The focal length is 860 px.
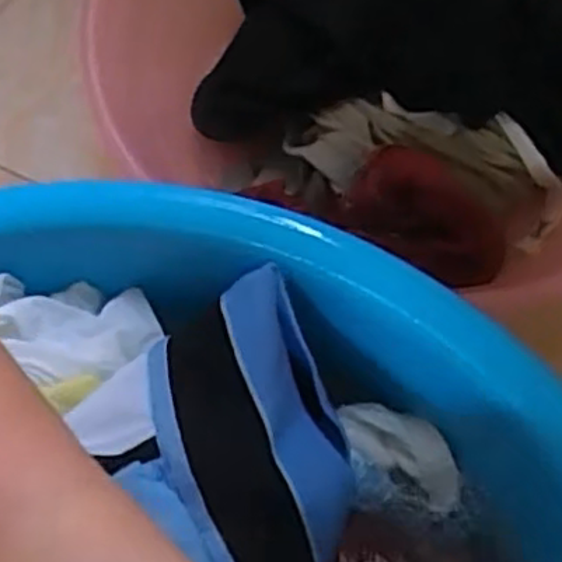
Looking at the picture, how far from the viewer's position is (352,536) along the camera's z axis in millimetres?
395

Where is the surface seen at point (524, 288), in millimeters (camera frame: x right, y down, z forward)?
(113, 2, 405)

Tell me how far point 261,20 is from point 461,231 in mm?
208

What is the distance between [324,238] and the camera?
37.0cm

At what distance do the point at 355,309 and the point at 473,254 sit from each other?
4.13 inches

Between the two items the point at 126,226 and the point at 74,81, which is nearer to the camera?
the point at 126,226

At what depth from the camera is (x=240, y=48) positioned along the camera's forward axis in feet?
1.82

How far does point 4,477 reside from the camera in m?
0.25

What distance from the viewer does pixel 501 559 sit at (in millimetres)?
384

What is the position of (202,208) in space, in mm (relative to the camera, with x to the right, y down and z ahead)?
(-34, -32, 374)

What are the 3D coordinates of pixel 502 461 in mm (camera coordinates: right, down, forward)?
(93, 75, 375)

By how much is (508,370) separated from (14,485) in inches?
7.78

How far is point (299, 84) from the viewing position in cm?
52.1

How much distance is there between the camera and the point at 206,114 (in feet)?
1.77

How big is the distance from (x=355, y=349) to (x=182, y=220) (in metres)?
0.10

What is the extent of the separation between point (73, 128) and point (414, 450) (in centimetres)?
35.3

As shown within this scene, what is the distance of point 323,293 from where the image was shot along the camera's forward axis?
37.6 centimetres

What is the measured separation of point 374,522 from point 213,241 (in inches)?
5.63

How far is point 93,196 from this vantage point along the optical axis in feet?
1.24
